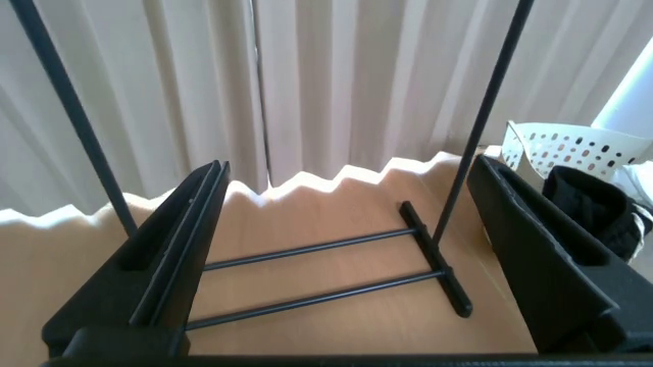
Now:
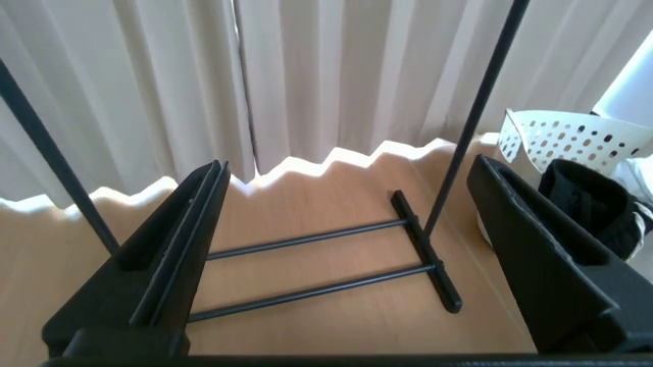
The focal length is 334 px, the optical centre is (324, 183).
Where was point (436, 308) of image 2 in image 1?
[447, 312]
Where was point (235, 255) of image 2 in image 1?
[250, 263]
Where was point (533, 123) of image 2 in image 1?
[533, 136]
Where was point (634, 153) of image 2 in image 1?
[630, 162]
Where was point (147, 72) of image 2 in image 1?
[172, 89]
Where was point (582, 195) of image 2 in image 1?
[583, 198]
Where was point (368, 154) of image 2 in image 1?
[379, 171]
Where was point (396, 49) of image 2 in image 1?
[402, 68]
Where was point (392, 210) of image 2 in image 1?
[401, 220]
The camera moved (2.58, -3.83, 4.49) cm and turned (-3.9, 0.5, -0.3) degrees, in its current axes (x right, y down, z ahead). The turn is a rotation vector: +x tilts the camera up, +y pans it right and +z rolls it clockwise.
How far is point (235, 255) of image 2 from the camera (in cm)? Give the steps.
Match in image 1: (250, 263)
Lens distortion: small
Without the rotation = (250, 263) rotated by (3.9, -0.5, 0.3) degrees = (248, 239)
Shift in y = 239 - 255 = -16 px
Pixels from centre = 239 - 183 = 56 px
Depth = (focal length × move down - pixels from centre × move ahead) / shift = (334 × (-3.83) - 56 × 4.49) / (-16) = (-1279.22 - 251.44) / (-16) = -1530.66 / (-16) = 95.7 cm
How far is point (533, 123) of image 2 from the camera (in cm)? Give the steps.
Match in image 1: (533, 136)
Lens distortion: small
Without the rotation = (533, 136) rotated by (3.9, -0.5, 0.3) degrees = (532, 114)
Shift in y = 114 - 123 = -9 px, too small to triangulate
Depth ≈ 96.6 cm
